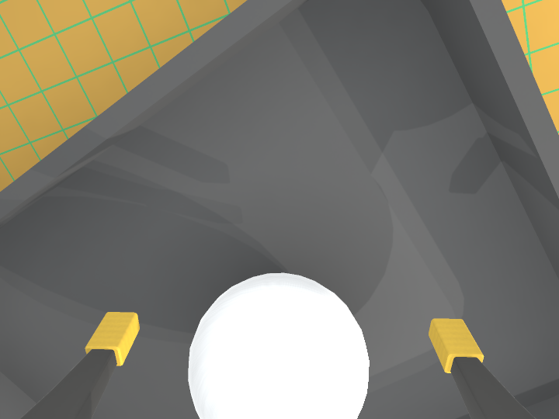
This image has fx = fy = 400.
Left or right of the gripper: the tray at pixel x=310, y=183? Right.
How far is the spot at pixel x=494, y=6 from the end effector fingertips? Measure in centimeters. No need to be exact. ~11 cm.
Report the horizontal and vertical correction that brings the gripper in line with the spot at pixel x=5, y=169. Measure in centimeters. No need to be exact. 12 cm left, then 3 cm up.
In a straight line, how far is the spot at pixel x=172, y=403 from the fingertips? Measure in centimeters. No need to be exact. ~12 cm.
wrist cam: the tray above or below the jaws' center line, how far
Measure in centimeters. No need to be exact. 3 cm up.
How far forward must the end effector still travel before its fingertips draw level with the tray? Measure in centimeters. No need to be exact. ~5 cm.
